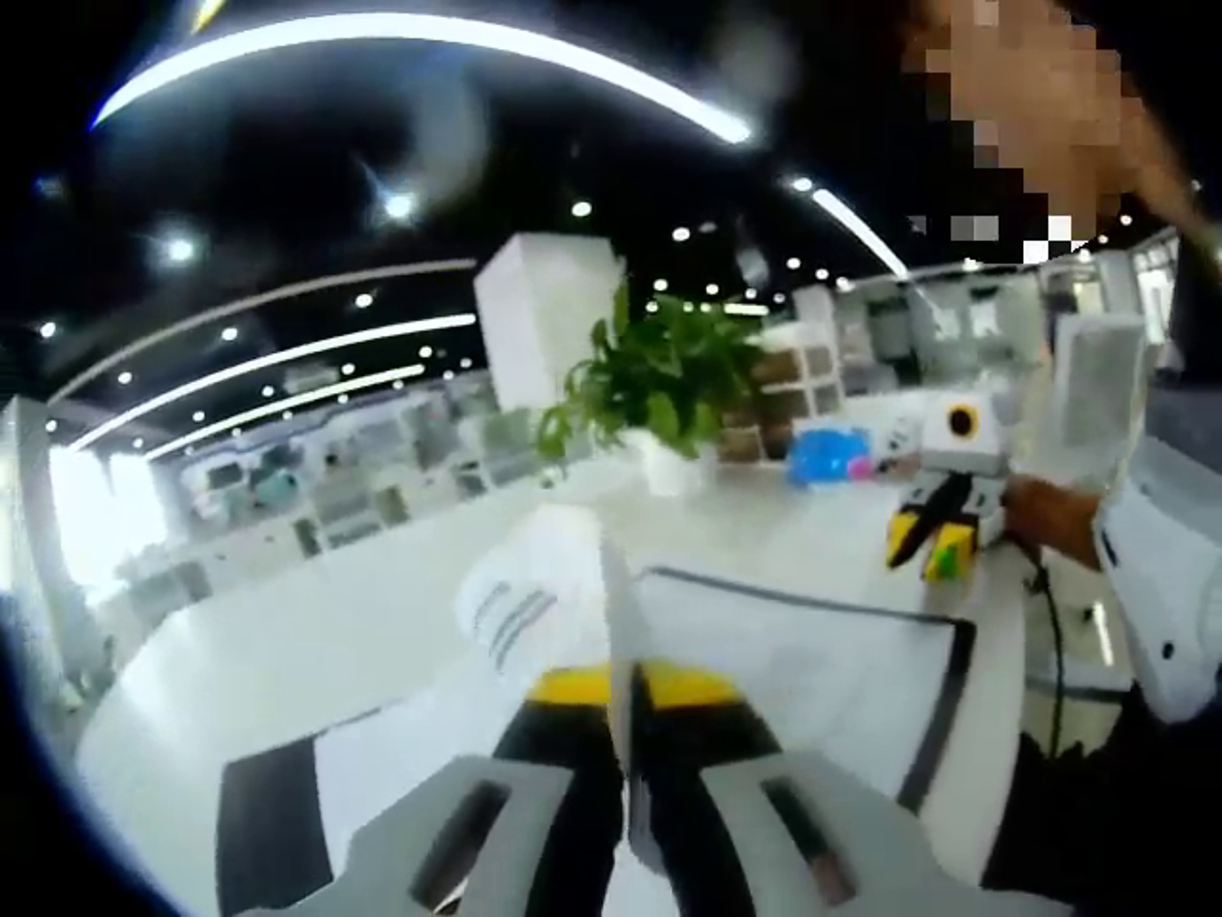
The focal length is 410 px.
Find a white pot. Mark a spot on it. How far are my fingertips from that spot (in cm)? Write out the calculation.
Where the fingertips would meet: pixel (618, 626), depth ~ 12.4 cm
White pot: pixel (673, 476), depth ~ 68.2 cm
Forward = object depth - fingertip depth = 68.2 - 12.4 = 55.8 cm
Right of the fingertips ~ 8.0 cm
Down from the fingertips ~ -3.8 cm
Distance = sqrt(forward**2 + right**2 + down**2) = sqrt(55.8**2 + 8.0**2 + (-3.8)**2) = 56.5 cm
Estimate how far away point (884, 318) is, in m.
4.028
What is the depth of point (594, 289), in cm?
351.8
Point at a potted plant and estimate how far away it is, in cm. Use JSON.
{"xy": [663, 373], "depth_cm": 56.1}
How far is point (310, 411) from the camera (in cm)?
375.8
